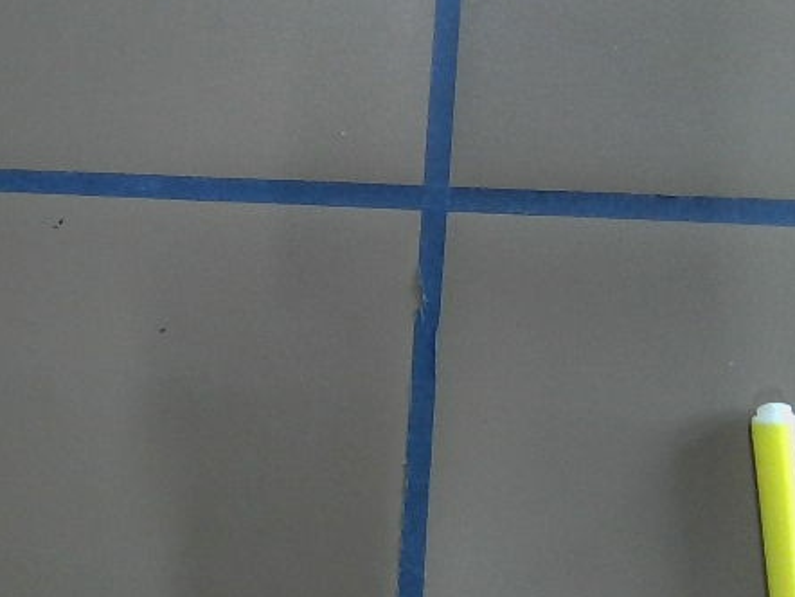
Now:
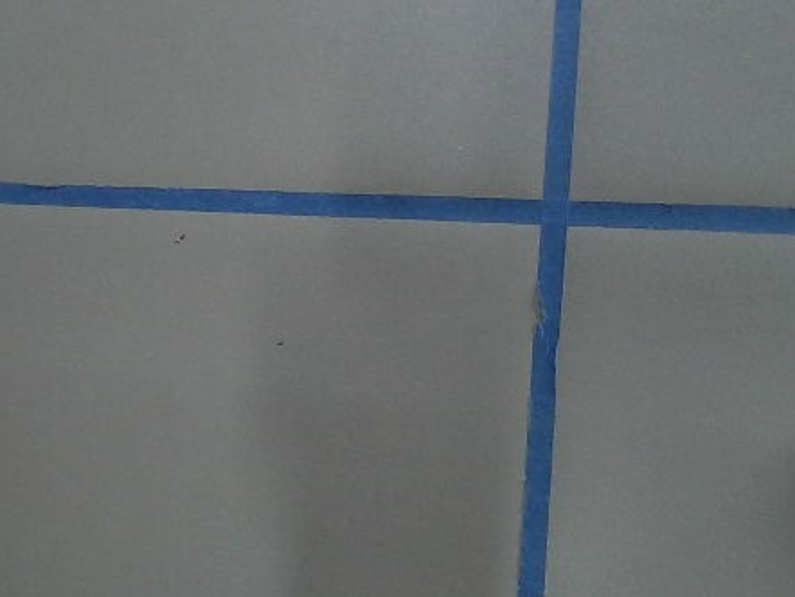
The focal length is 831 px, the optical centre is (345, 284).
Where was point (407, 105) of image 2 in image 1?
[290, 89]
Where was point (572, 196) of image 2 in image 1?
[452, 182]
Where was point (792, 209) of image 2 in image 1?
[659, 196]
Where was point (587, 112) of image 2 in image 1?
[466, 99]
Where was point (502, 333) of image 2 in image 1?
[384, 318]
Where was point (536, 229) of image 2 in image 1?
[417, 214]
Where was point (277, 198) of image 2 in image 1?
[159, 182]
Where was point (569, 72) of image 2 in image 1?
[449, 60]
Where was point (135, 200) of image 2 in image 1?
[11, 183]
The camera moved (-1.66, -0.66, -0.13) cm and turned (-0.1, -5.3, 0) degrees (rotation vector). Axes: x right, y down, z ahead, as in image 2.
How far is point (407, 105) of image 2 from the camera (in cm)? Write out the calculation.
Same point in image 1: (290, 89)
Lens distortion: small
With the camera's turn undone = (290, 89) rotated by (0.1, 5.3, 0) degrees = (367, 88)
Shift in x = 367 - 407 = -40 px
Pixels from centre = 367 - 345 = 22 px
Depth = (focal length * move right - pixels from centre * move ahead) / shift = (831 * (-1.66) - 22 * (-0.13)) / (-40) = (-1379.46 - (-2.86)) / (-40) = -1376.6 / (-40) = 34.4 cm
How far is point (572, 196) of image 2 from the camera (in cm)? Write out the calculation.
Same point in image 1: (452, 182)
Lens distortion: small
With the camera's turn undone = (452, 182) rotated by (0.1, 5.3, 0) degrees = (531, 179)
Shift in x = 531 - 572 = -41 px
Pixels from centre = 531 - 345 = 186 px
Depth = (focal length * move right - pixels from centre * move ahead) / shift = (831 * (-1.66) - 186 * (-0.13)) / (-41) = (-1379.46 - (-24.18)) / (-41) = -1355.28 / (-41) = 33.1 cm
